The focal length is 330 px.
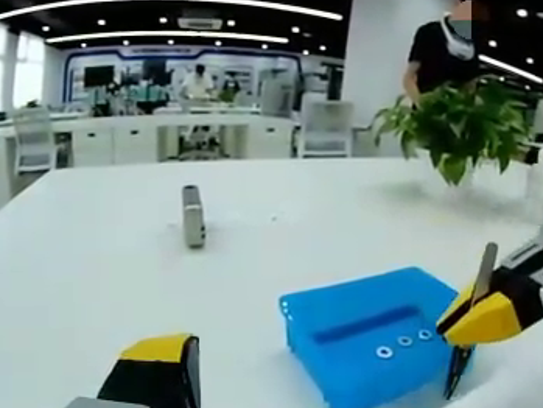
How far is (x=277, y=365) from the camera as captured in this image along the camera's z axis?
11.04 inches

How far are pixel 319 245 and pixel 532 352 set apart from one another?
1.155 ft

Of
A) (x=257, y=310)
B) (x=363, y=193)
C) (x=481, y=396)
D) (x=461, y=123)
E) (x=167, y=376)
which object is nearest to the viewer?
(x=167, y=376)

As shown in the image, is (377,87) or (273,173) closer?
(273,173)

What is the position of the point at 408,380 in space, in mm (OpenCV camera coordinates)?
(99, 147, 223)

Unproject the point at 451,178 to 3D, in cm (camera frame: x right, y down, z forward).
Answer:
(40.6, -5.6, 66.2)

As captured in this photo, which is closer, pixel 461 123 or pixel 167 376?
pixel 167 376

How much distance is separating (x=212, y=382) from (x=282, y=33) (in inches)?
215.08

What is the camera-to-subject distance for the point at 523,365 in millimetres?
224

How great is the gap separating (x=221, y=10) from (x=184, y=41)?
826mm

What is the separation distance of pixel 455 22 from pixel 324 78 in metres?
3.874

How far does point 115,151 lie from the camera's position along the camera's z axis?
96.27 inches

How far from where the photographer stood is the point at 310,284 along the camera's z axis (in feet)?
1.360

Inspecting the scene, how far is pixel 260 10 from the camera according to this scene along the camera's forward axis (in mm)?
4696

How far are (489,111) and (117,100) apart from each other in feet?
18.347

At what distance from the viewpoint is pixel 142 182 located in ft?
2.783

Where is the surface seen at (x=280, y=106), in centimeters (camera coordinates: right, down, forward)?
(7.0, -103.3, 344.1)

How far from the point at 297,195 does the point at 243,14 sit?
5.088 meters

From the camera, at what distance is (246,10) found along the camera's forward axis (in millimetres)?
4718

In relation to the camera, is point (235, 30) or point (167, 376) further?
point (235, 30)

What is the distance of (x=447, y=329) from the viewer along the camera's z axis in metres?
0.184

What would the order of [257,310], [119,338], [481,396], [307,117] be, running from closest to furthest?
[481,396] < [119,338] < [257,310] < [307,117]

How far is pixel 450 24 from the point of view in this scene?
4.184 ft
